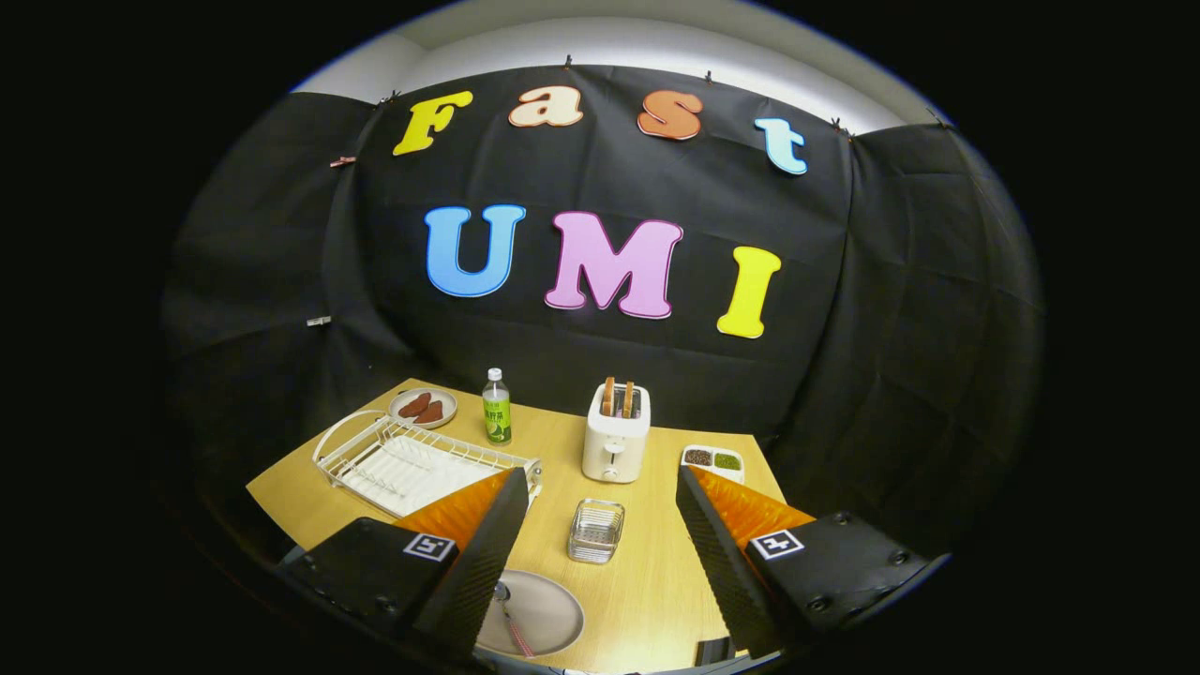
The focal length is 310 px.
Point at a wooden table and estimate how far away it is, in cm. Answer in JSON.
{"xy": [648, 571], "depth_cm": 34.6}
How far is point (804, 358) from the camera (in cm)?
85.6
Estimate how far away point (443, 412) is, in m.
0.71
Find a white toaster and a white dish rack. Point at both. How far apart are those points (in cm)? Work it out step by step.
White toaster: pixel (617, 434), depth ~ 52.1 cm
White dish rack: pixel (412, 462), depth ~ 50.9 cm
Gap in the image plane ~ 43.8 cm
Depth gap = 52.1 - 50.9 = 1.2 cm
Total distance = sqrt(gap in the image plane**2 + depth gap**2) = sqrt(43.8**2 + 1.2**2) = 43.8 cm
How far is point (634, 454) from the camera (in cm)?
53.4
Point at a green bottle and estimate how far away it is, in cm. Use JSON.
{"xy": [497, 406], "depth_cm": 60.1}
